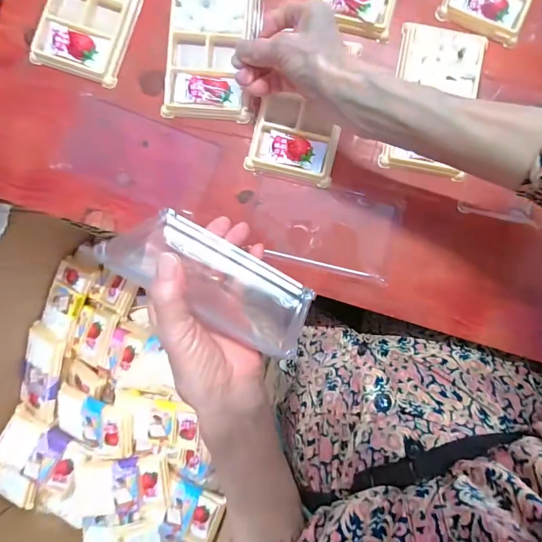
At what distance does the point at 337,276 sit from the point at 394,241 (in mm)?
63

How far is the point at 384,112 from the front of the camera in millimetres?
224

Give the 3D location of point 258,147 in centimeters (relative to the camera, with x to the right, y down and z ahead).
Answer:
(-0.9, -11.6, 33.1)

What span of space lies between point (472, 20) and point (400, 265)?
242 mm

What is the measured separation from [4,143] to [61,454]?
19.09 inches

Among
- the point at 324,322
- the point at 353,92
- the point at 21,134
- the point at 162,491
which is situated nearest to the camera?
the point at 353,92

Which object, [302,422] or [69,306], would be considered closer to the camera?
[302,422]

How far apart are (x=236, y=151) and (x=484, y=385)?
1.036 feet

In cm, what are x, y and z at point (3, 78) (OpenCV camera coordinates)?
(-24.4, -18.2, 35.9)

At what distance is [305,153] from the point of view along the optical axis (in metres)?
0.323

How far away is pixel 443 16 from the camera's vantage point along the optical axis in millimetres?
305

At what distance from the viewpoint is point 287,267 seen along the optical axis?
13.36 inches

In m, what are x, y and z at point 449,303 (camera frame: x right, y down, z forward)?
(0.171, 0.030, 0.333)

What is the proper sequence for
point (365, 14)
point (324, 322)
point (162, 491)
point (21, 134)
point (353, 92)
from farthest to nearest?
1. point (162, 491)
2. point (324, 322)
3. point (21, 134)
4. point (365, 14)
5. point (353, 92)

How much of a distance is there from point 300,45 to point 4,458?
717 mm

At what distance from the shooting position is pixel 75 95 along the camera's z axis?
35.3 cm

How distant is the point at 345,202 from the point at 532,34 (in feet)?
0.805

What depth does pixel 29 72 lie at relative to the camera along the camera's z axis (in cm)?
35.8

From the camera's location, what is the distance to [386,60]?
0.321m

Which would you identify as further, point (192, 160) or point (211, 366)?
point (192, 160)

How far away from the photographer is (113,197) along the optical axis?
0.358 meters

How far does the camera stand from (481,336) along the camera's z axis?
0.330 m
